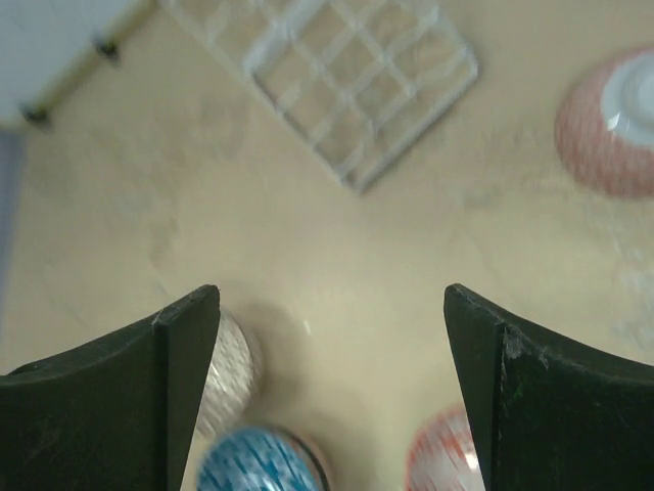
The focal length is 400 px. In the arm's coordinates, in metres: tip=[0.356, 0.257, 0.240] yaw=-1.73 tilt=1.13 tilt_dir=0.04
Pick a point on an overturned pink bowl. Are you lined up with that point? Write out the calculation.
Overturned pink bowl: pixel (611, 123)
Going straight down, the gripper lands at: (430, 314)
Gap right in the picture ≈ 0.140 m
Gap up in the picture ≈ 0.128 m
Picture right, in the arm's axes = (cos(yaw), sin(yaw)) = (cos(-1.73), sin(-1.73)) = (-0.159, -0.987)
Picture up, in the arm's axes = (-sin(yaw), cos(yaw)) = (0.987, -0.159)
Move = gap right × picture right + gap up × picture up = 0.140 × (-0.159, -0.987) + 0.128 × (0.987, -0.159) = (0.104, -0.159) m
New position = tip + move = (0.356, 0.257) + (0.104, -0.159) = (0.460, 0.098) m
Length of the move = √(0.104² + (-0.159)²) = 0.190 m
Lined up (within 0.02 m)? 0.190 ≥ 0.02, so no
